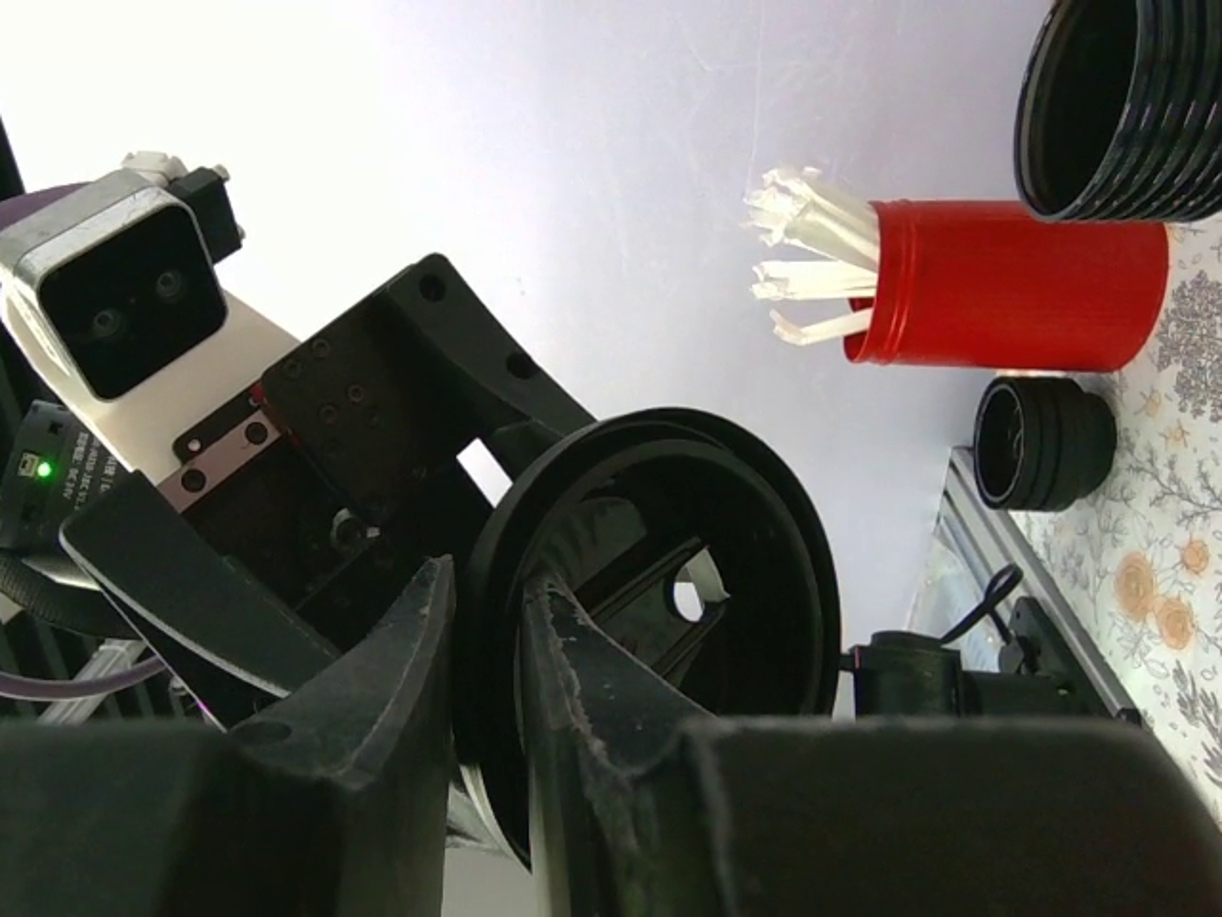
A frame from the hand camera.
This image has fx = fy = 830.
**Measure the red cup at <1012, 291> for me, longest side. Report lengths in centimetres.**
15

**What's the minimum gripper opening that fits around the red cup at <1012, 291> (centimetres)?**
10

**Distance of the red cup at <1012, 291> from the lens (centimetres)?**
48

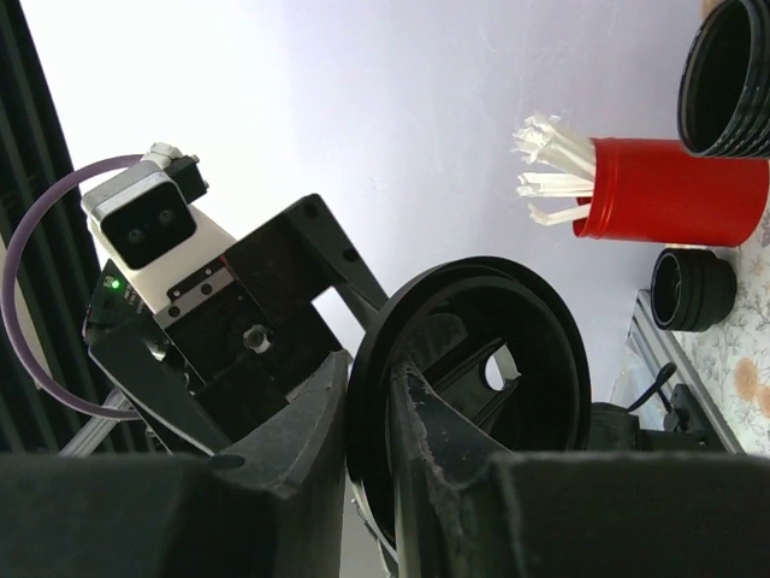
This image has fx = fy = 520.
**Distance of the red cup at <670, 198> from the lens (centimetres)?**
49

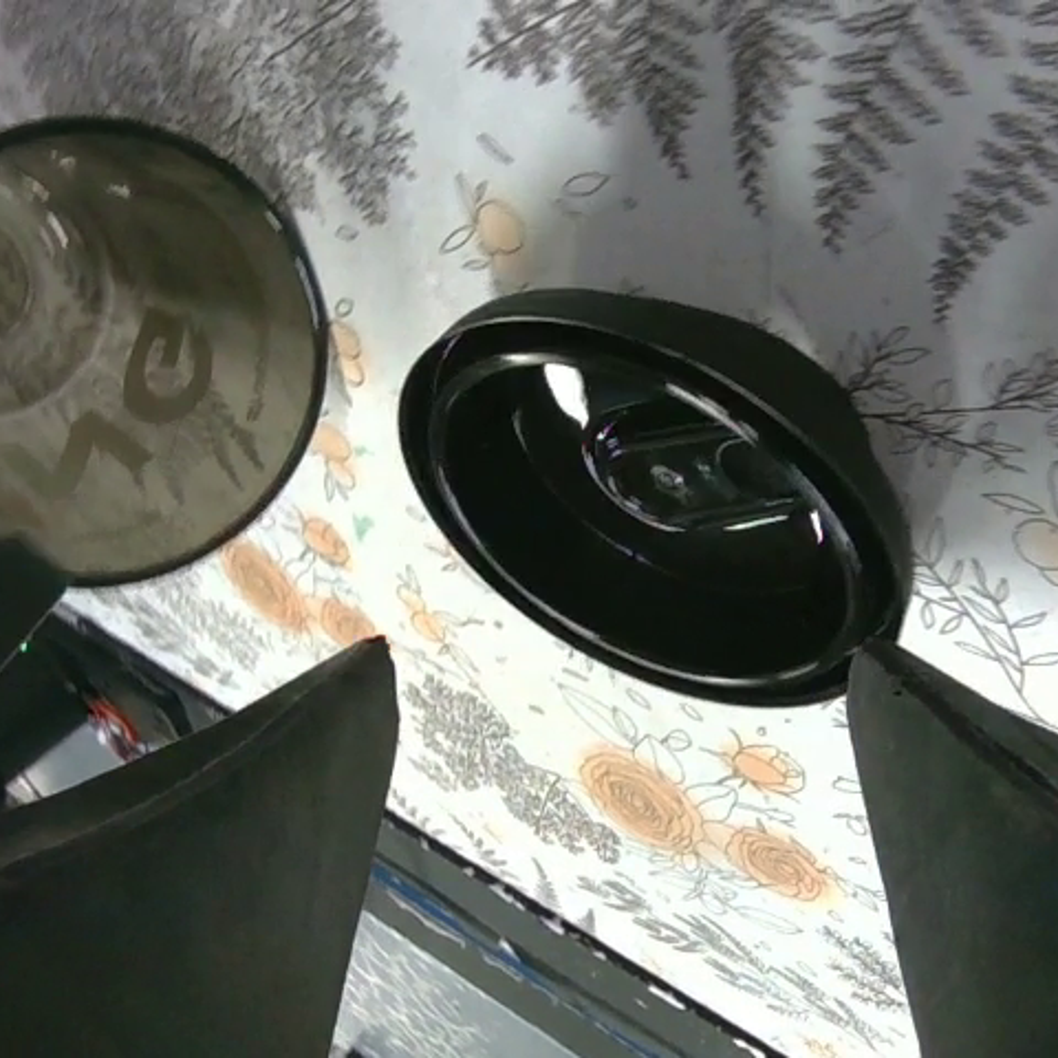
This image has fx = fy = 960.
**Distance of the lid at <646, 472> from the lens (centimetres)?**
16

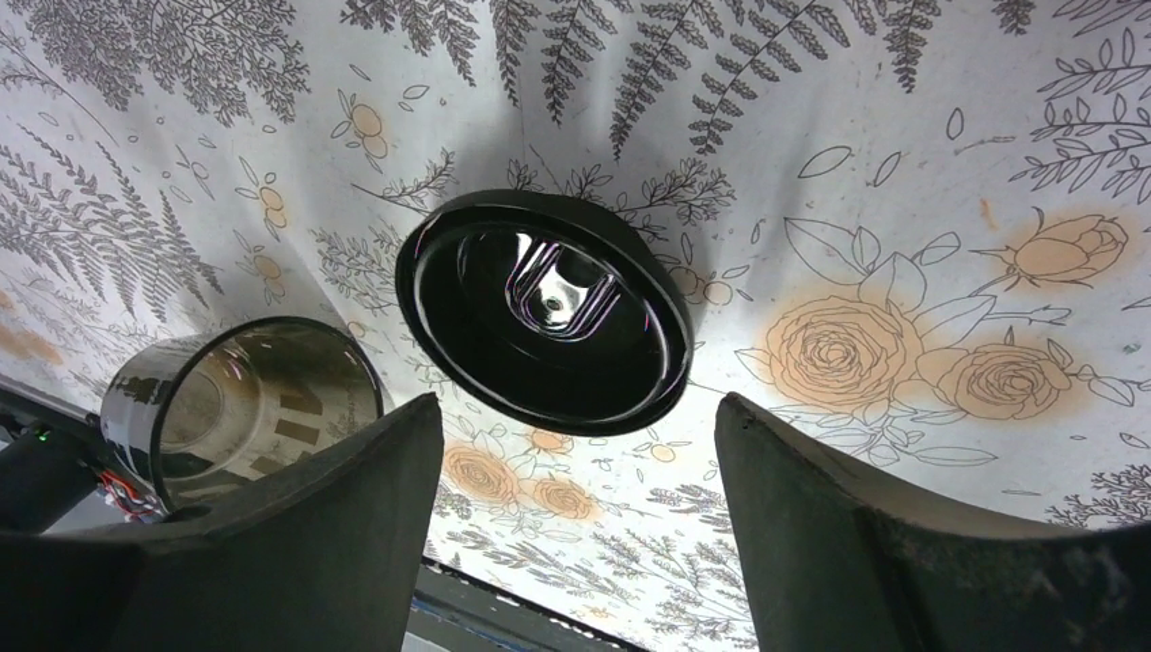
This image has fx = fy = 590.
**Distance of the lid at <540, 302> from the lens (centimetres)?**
18

